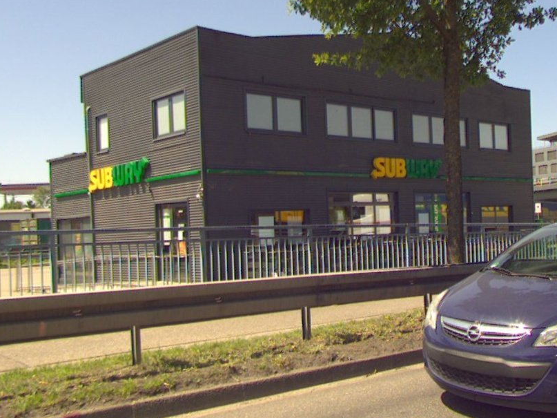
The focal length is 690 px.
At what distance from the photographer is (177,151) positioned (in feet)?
65.7

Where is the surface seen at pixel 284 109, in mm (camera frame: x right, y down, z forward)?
(175, -2972, 21326)

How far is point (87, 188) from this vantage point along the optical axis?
80.2 ft

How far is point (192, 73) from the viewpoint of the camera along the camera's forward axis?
19.3 metres

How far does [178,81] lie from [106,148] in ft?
16.5

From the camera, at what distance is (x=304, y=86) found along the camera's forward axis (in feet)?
71.3

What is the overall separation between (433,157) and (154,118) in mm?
10792

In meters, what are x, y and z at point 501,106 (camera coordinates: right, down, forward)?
(9.46, -4.19, 28.98)

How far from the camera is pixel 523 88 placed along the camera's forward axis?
1191 inches

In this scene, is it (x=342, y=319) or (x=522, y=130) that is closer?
(x=342, y=319)

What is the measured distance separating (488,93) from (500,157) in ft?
8.73

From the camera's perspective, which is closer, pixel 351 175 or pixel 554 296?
pixel 554 296

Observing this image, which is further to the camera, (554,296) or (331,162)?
(331,162)

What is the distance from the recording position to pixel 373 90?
2378 cm

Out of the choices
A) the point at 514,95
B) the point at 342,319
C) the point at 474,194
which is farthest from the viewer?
the point at 514,95

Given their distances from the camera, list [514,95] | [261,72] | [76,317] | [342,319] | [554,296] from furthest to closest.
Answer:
[514,95]
[261,72]
[342,319]
[76,317]
[554,296]

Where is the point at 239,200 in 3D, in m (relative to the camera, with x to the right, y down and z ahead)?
(-1.14, -0.25, 19.93)

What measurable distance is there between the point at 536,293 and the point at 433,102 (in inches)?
861

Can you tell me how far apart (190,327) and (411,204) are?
56.5ft

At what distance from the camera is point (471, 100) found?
90.4ft

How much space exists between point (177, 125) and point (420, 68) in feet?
40.1

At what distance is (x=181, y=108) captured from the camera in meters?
20.2

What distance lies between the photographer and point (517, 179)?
97.3ft
